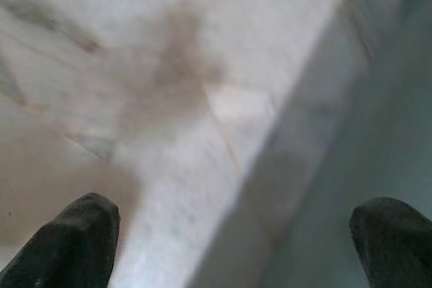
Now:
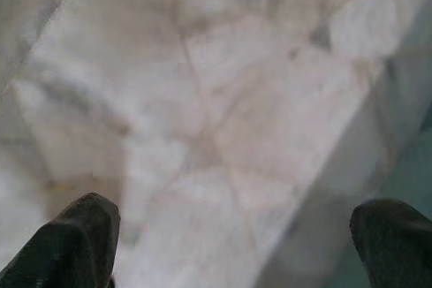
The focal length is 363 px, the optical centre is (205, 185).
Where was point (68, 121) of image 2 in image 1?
[35, 40]
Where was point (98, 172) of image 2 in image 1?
[68, 89]
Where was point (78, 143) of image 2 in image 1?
[46, 61]
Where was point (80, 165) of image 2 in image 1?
[50, 83]
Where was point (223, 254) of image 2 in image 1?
[201, 168]
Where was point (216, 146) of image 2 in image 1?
[186, 58]
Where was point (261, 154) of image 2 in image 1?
[234, 65]
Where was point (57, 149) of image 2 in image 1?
[26, 68]
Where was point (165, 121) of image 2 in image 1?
[132, 36]
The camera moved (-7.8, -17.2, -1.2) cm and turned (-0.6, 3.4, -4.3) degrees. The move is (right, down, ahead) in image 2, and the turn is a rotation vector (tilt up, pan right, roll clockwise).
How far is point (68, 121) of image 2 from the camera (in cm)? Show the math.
Same point in image 1: (35, 40)
Lens distortion: small
Without the rotation = (35, 40) rotated by (0.6, -3.4, 4.3) degrees = (19, 18)
Disparity in y = 18 − 121 = -103 px
Pixels from centre = 18 − 185 = -167 px
Depth = (focal length × move down − pixels from centre × move ahead) ÷ disparity = (363 × (-17.2) − (-167) × (-1.2)) ÷ (-103) = (-6243.6 − 200.4) ÷ (-103) = -6444 ÷ (-103) = 62.6 cm
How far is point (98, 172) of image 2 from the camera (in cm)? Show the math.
Same point in image 1: (68, 89)
Lens distortion: small
Without the rotation = (68, 89) rotated by (0.6, -3.4, 4.3) degrees = (50, 71)
Disparity in y = 71 − 172 = -101 px
Pixels from centre = 71 − 185 = -114 px
Depth = (focal length × move down − pixels from centre × move ahead) ÷ disparity = (363 × (-17.2) − (-114) × (-1.2)) ÷ (-101) = (-6243.6 − 136.8) ÷ (-101) = -6380.4 ÷ (-101) = 63.2 cm
